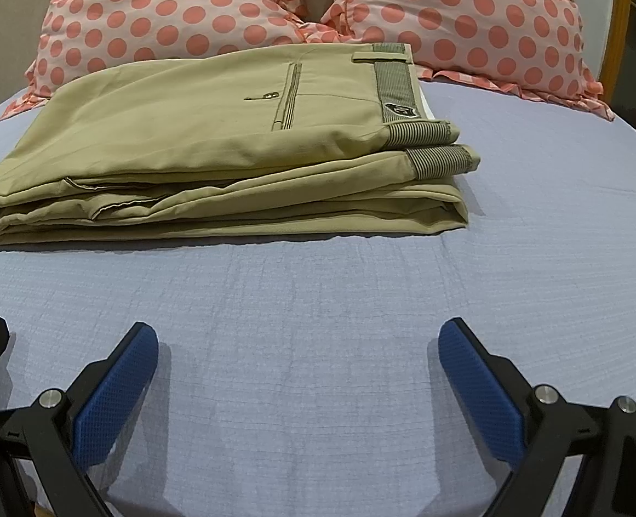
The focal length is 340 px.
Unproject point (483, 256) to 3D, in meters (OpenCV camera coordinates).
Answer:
(0.079, 0.000, 0.149)

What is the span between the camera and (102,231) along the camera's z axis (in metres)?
0.143

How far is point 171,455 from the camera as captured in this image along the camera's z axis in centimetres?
8.6

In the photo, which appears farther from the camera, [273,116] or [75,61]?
[75,61]

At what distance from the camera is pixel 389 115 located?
20.7 cm

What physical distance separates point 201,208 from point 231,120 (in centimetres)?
7.6

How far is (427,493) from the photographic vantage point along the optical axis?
0.265ft

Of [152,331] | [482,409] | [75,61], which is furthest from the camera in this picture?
[75,61]

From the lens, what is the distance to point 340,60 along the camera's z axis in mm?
260

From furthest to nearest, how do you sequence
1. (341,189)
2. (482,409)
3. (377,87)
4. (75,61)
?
(75,61) > (377,87) > (341,189) > (482,409)

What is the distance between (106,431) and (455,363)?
0.103m

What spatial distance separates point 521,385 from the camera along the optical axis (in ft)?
0.234

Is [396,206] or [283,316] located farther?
[396,206]

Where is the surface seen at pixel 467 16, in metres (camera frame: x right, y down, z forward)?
(0.181, -0.275, 0.290)

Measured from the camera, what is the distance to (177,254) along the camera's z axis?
14.5 centimetres

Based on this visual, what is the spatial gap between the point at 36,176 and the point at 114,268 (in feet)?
0.226

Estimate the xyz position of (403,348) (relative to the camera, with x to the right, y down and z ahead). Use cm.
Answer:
(3.1, 3.3, 11.7)

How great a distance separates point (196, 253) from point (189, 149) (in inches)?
1.85

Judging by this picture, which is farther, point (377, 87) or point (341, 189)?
point (377, 87)

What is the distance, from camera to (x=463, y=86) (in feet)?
1.102

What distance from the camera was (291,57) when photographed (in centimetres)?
25.8

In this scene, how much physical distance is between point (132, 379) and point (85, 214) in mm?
92
